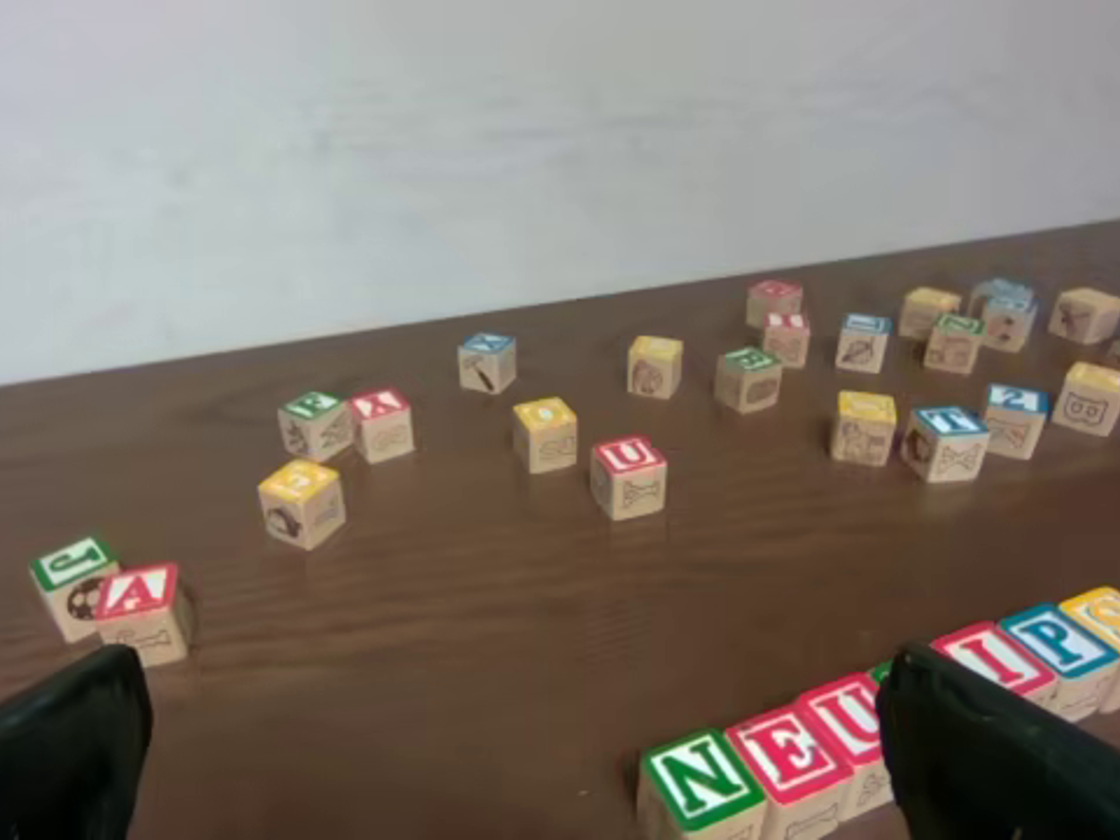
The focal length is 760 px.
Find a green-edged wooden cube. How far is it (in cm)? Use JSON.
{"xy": [701, 796], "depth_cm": 23.1}
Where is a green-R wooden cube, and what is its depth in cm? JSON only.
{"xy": [68, 572], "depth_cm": 32.9}
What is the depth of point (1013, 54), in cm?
67.1
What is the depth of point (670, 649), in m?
0.319
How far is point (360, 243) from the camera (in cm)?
59.0
